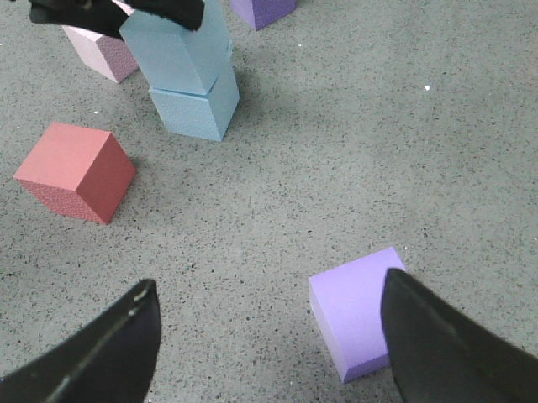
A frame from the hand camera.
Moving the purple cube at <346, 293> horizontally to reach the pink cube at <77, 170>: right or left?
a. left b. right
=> a. left
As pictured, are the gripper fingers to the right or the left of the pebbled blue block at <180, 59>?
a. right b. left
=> a. right
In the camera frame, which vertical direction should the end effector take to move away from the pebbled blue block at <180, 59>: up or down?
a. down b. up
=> a. down
